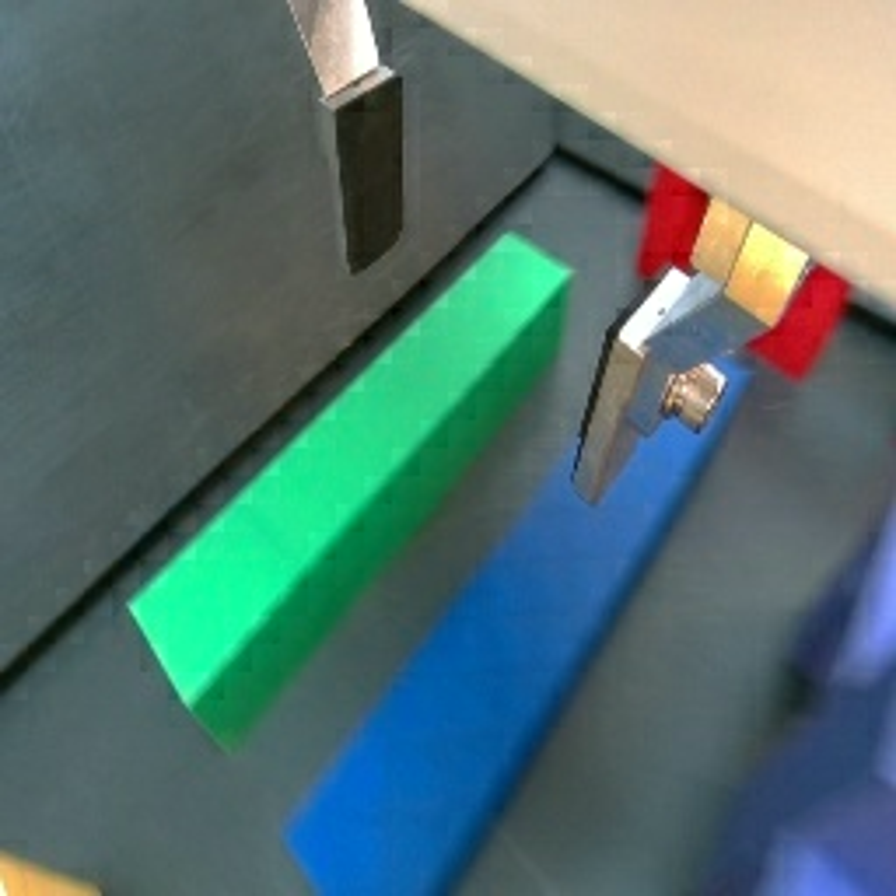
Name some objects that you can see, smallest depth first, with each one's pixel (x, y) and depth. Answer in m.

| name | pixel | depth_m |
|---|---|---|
| yellow wooden block | [768, 271] | 0.088 |
| dark blue object | [414, 792] | 0.146 |
| green rectangular block | [243, 607] | 0.175 |
| red block | [677, 208] | 0.265 |

